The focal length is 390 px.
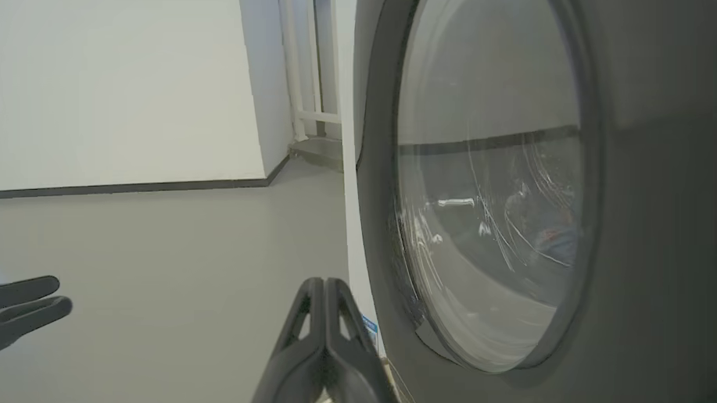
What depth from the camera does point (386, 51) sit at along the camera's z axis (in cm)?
42.5

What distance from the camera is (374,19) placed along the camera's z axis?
0.425 m

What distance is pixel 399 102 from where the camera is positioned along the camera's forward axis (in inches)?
17.12

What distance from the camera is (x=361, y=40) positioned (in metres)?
0.444

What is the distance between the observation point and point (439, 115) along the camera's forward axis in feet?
1.341

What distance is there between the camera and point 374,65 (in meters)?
0.438
